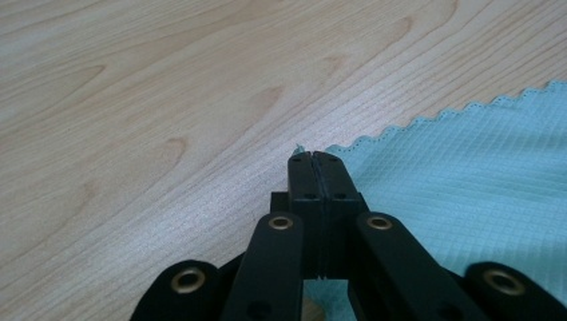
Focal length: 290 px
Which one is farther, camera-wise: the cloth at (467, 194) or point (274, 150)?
Point (274, 150).
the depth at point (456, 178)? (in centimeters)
~10.1 centimeters.
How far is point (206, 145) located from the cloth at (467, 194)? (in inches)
~4.0 inches.
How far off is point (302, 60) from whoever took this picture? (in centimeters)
~14.7 centimeters.
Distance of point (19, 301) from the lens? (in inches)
~4.1 inches.
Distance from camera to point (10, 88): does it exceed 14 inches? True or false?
False.
